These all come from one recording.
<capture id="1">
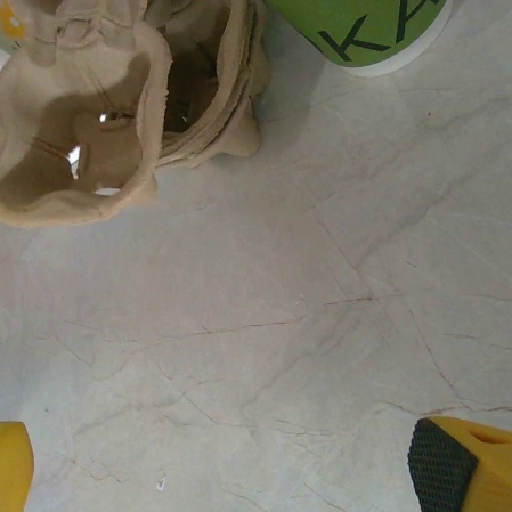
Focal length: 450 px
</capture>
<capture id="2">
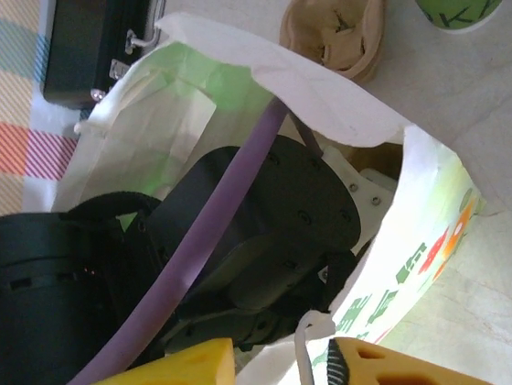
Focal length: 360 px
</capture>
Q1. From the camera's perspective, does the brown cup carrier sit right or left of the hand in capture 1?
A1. left

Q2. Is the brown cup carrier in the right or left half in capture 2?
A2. right

